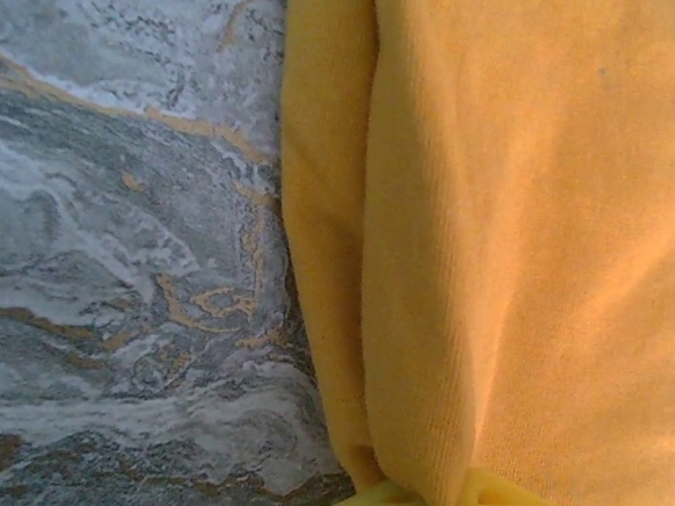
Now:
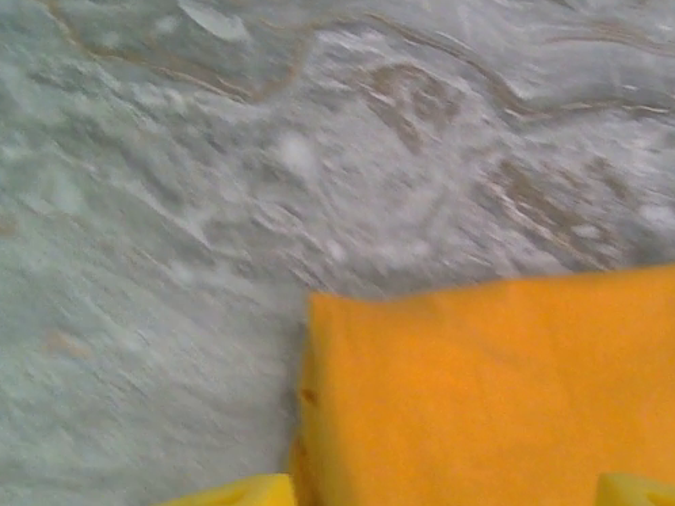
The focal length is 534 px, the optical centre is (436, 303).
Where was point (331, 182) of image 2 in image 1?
out of view
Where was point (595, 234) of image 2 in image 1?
out of view
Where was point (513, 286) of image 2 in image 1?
out of view
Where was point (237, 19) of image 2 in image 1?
out of view
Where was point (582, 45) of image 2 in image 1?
out of view
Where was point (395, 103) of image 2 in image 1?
out of view
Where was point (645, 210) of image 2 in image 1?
out of view
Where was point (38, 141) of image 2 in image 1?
out of view
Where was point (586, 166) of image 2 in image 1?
out of view
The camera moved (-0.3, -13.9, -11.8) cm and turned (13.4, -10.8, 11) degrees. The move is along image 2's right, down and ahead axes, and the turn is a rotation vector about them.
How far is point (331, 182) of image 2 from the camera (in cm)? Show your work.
In image 1: out of view, so can't triangulate
Depth ≈ 23.9 cm
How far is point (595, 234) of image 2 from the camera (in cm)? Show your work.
In image 1: out of view, so can't triangulate
Depth ≈ 29.7 cm
